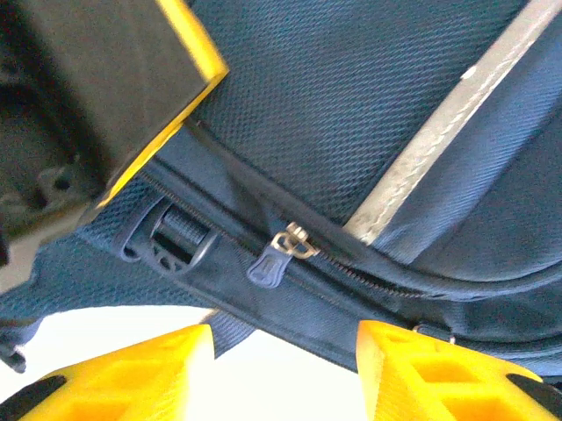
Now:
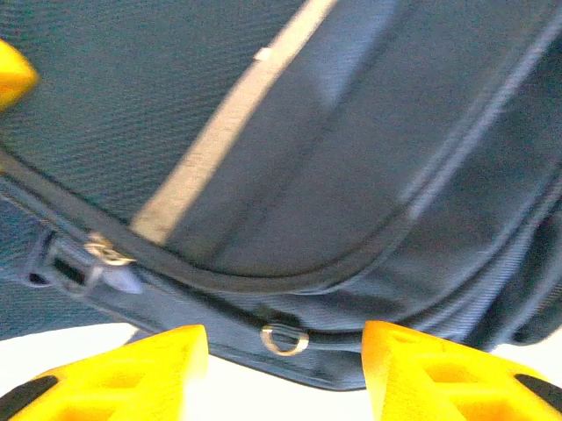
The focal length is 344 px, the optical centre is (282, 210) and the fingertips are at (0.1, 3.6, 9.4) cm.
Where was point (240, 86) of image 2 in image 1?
[447, 102]
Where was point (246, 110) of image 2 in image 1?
[452, 126]
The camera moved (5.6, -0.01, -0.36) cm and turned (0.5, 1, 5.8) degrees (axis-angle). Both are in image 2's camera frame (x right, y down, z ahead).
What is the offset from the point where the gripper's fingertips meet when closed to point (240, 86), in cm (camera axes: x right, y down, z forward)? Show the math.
Same point in image 1: (447, 102)
Lens distortion: small
With the camera's turn undone = (447, 102) rotated by (-0.5, -1, -5.8) degrees = (428, 90)
Disparity in x = 428 − 240 = 188 px
Pixels from centre = 428 − 282 = 146 px
Depth = (focal length × move right − pixels from centre × move ahead) / disparity = (344 × 5.6 − 146 × (-0.36)) / 188 = (1926.4 − (-52.56)) / 188 = 1978.96 / 188 = 10.5 cm
Right of the camera = (x − centre x) × depth / focal length = (240 − 282) × 10.5 / 344 = -1.3 cm
Down from the camera = (y − centre y) × depth / focal length = (86 − 210) × 10.5 / 344 = -3.8 cm
From the fingertips = (right, down, depth) − fingertips = (-1.3, -3.8, 10.5) − (0.1, 3.6, 9.4) = (-1.4, -7.4, 1.1) cm
Between the fingers? no
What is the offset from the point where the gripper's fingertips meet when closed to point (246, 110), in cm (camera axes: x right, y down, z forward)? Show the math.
Same point in image 1: (452, 126)
Lens distortion: small
With the camera's turn undone = (452, 126) rotated by (-0.5, -1, -5.8) degrees = (435, 114)
Disparity in x = 435 − 246 = 189 px
Pixels from centre = 435 − 282 = 153 px
Depth = (focal length × move right − pixels from centre × move ahead) / disparity = (344 × 5.6 − 153 × (-0.36)) / 189 = (1926.4 − (-55.08)) / 189 = 1981.48 / 189 = 10.5 cm
Right of the camera = (x − centre x) × depth / focal length = (246 − 282) × 10.5 / 344 = -1.1 cm
Down from the camera = (y − centre y) × depth / focal length = (110 − 210) × 10.5 / 344 = -3.1 cm
From the fingertips = (right, down, depth) − fingertips = (-1.1, -3.1, 10.5) − (0.1, 3.6, 9.4) = (-1.2, -6.7, 1.1) cm
Between the fingers? no
